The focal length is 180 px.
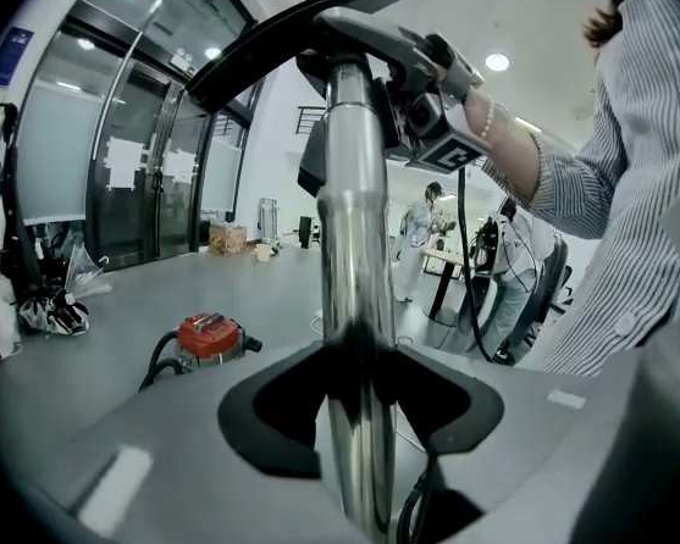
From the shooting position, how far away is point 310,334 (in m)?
1.501

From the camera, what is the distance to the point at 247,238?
3.774m

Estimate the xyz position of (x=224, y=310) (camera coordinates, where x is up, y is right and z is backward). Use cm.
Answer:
(-36.2, -105.4, -154.9)

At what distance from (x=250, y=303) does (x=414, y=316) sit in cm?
181.8

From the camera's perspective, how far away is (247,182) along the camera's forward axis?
10.946ft

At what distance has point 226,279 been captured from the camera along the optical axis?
214.7cm

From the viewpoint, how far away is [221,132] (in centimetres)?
259.3

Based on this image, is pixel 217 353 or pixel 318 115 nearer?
pixel 217 353

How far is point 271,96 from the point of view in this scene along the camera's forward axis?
2.863 m

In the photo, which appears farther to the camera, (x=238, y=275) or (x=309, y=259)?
(x=309, y=259)

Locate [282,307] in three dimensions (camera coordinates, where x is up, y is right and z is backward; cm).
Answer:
(-36.4, -57.5, -182.3)

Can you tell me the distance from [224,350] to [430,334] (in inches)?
70.29

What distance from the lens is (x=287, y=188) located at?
16.177 feet

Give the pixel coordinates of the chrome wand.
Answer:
[352, 225]

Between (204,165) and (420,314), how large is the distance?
156.47 inches

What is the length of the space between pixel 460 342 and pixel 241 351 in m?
1.912

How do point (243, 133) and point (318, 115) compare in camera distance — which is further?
point (318, 115)

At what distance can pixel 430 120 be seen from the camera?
10.9 centimetres
